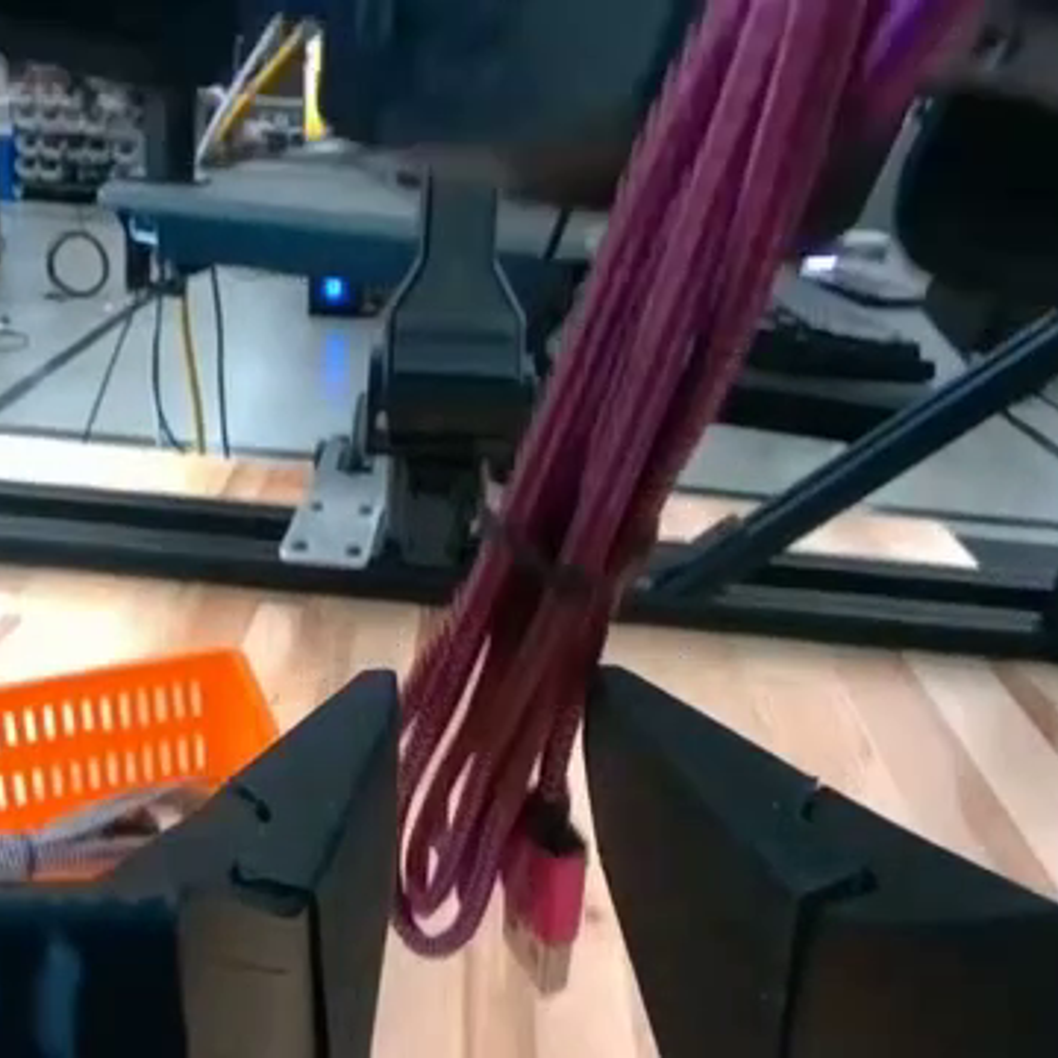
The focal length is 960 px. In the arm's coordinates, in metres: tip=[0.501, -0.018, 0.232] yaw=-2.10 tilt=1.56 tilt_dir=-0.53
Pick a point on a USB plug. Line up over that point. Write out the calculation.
USB plug: pixel (551, 880)
Where the gripper would land: (492, 702)
Offset right in the image ≈ 0.009 m
Offset up in the image ≈ -0.002 m
Image right, in the arm's axes = (cos(yaw), sin(yaw)) = (cos(-2.10), sin(-2.10)) = (-0.505, -0.863)
Image up, in the arm's axes = (-sin(yaw), cos(yaw)) = (0.863, -0.505)
Move = offset right × image right + offset up × image up = 0.009 × (-0.505, -0.863) + (-0.002) × (0.863, -0.505) = (-0.006, -0.007) m
New position = tip + move = (0.501, -0.018) + (-0.006, -0.007) = (0.495, -0.025) m
Distance to move = √((-0.006)² + (-0.007)²) = 0.009 m
Lined up to begin with (within 0.02 m)? 0.009 < 0.02, so yes
